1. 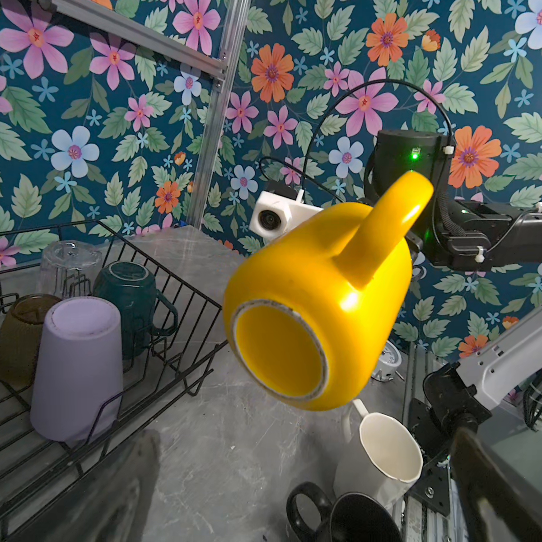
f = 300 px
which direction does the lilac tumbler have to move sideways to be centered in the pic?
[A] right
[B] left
[A] right
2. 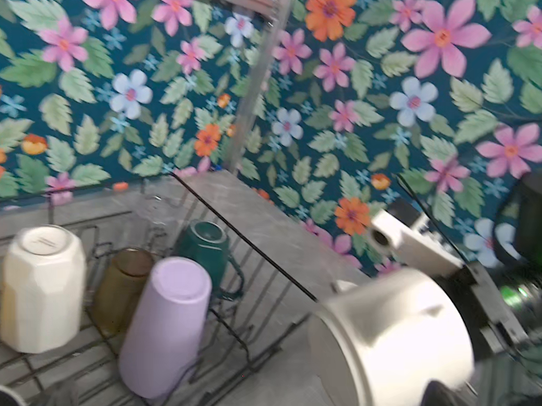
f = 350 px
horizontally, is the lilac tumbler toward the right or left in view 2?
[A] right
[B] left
[B] left
